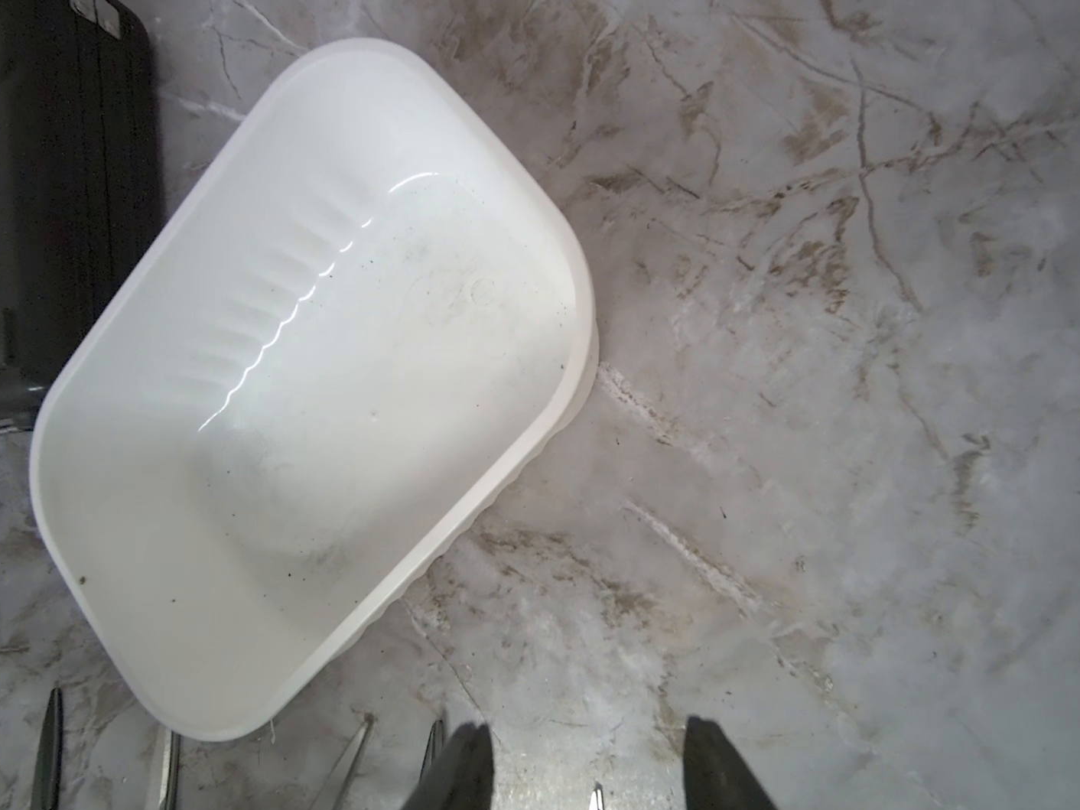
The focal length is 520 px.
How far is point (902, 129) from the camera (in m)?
0.205
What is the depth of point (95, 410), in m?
0.233
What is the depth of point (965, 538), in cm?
20.0
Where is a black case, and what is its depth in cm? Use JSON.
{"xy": [11, 116], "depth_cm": 23.3}
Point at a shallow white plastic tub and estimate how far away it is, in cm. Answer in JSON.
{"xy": [333, 361], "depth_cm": 26.3}
